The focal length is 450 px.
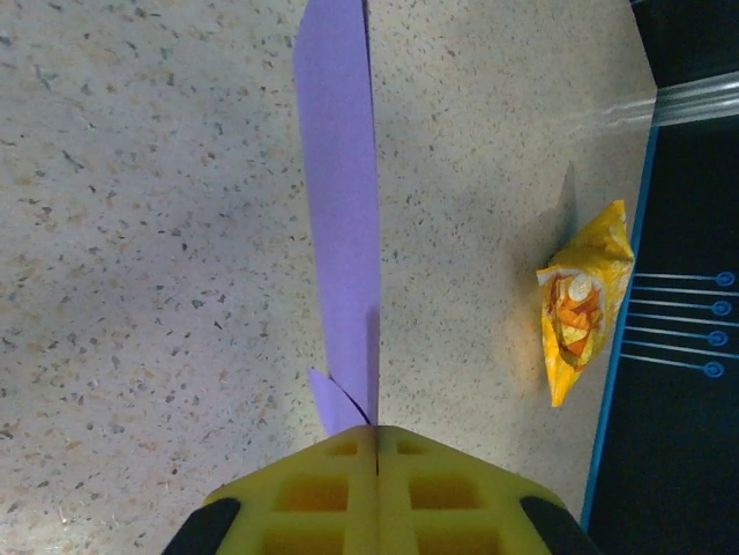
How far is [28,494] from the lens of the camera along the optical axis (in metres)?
0.132

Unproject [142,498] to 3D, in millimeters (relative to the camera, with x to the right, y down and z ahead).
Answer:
(-80, 75, 156)

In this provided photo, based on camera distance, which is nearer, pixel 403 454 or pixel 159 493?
pixel 403 454

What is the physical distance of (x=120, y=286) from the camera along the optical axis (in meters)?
0.147

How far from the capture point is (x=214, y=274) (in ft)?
0.558

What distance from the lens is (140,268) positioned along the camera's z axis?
0.151 metres

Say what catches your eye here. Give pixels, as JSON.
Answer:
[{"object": "narrow purple paper plane", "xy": [341, 197]}]

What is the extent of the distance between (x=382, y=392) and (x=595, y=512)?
42.6cm

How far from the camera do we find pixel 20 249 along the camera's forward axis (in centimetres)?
12.8

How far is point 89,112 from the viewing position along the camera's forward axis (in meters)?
0.138

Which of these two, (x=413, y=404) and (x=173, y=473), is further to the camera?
(x=413, y=404)

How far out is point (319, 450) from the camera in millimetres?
79

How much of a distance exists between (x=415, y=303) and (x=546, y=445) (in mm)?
237

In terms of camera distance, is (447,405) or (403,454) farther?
(447,405)

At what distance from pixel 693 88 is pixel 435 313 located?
584 millimetres

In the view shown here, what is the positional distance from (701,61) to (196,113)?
2.216 feet

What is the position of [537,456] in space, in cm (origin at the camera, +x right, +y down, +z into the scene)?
(14.4, 15.0, 38.8)

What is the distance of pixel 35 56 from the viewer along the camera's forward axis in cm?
12.8
